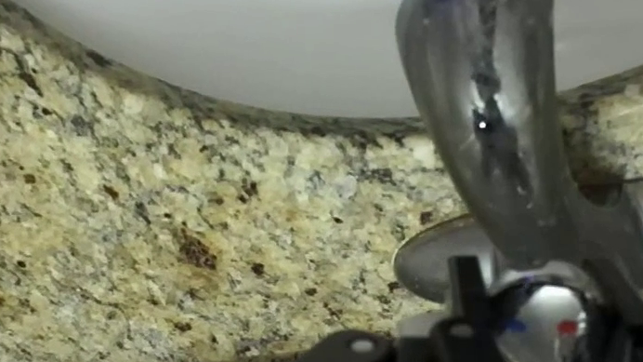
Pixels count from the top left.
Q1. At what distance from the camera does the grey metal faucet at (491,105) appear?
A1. 17.5 centimetres

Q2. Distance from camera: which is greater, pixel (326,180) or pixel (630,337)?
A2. Pixel (326,180)

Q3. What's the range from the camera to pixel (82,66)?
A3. 30.3 centimetres

